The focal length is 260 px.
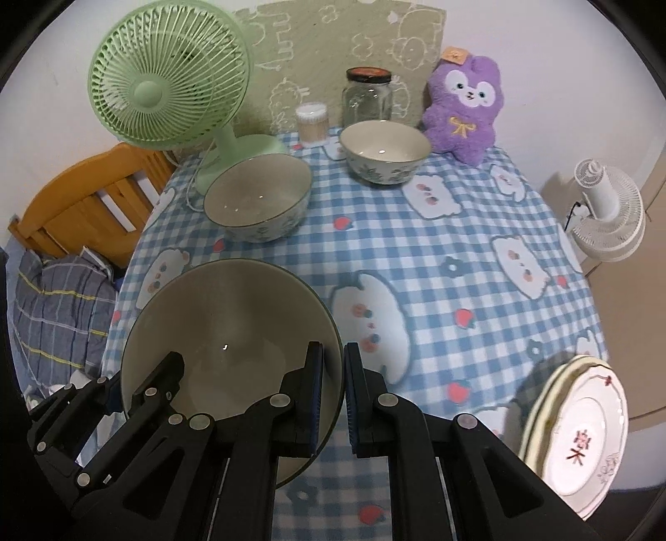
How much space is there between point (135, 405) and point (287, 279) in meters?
0.108

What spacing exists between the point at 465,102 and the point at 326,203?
0.971ft

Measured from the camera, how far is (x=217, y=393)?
5.79 inches

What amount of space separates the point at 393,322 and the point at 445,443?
0.189 m

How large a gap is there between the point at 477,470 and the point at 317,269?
25.3cm

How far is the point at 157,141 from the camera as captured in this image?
0.745 ft

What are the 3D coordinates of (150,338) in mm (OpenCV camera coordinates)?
(-112, 33, 129)

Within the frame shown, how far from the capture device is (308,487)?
0.175m

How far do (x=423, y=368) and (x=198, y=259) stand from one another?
295mm

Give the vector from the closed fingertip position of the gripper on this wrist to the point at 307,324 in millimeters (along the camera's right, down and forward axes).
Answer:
(-13, -16, 4)

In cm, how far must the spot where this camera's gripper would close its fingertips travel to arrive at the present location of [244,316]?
6.8

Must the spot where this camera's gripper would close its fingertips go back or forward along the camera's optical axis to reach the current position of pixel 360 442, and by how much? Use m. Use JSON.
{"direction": "back", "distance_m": 0.065}

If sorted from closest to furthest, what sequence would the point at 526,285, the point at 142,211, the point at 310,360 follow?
the point at 310,360 → the point at 526,285 → the point at 142,211

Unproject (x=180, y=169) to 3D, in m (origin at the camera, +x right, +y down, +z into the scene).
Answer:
(-0.309, -0.238, 0.421)

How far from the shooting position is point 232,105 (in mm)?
227

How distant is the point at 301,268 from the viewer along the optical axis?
28.5 centimetres

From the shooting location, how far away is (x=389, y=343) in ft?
0.783

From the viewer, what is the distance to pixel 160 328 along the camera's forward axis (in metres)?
0.135

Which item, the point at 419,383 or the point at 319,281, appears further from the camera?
the point at 319,281

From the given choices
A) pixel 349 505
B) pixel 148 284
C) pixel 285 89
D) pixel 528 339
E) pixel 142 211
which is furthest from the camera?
pixel 142 211

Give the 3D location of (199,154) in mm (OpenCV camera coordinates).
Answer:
(-280, -279, 443)

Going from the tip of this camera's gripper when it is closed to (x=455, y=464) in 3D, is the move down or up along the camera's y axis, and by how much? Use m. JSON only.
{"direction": "down", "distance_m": 0.017}

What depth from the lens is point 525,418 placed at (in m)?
0.183

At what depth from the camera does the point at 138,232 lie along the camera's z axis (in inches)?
23.78

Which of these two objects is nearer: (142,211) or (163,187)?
(163,187)

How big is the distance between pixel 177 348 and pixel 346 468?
0.555 ft

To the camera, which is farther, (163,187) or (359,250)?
(163,187)
